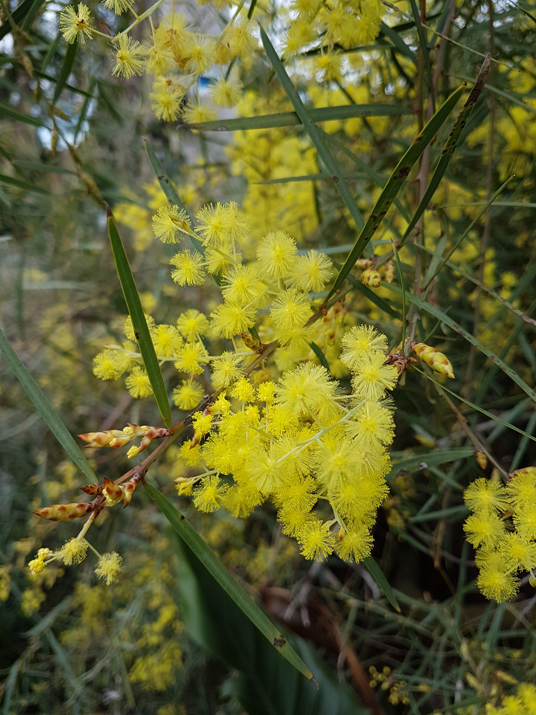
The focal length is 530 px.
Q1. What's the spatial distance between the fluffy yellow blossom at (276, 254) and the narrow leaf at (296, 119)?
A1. approximately 4.2cm

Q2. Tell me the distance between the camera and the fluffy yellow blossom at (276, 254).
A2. approximately 11.0cm

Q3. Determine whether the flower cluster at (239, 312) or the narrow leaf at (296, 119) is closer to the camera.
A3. the flower cluster

